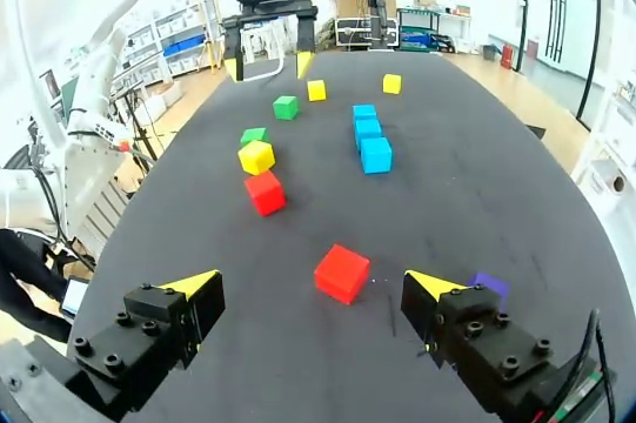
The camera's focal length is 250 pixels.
In a mirrored copy of this image, which would be further right, the blue cube near (375, 148) or the yellow cube near (258, 155)?
A. the yellow cube B. the blue cube
Answer: A. the yellow cube
Sweeping your eyes across the image from right to left, which do you reach first, the blue cube near (375, 148) or the red cube near (265, 189)?
A. the red cube B. the blue cube
Answer: B. the blue cube
